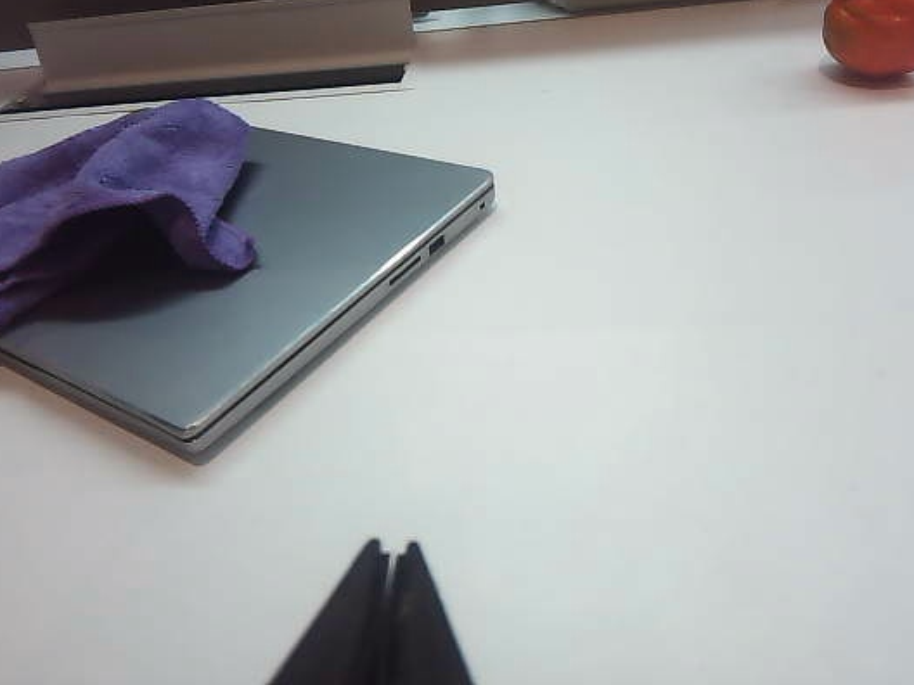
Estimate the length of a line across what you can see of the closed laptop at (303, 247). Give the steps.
True size ~ 22.9 cm
Opposite edges: (71, 398), (437, 161)
Size in pixels = sqrt((437 - 71)**2 + (398 - 161)**2) = 436 px
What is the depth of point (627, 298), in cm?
36.5
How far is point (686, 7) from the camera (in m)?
0.731
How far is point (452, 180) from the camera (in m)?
0.441
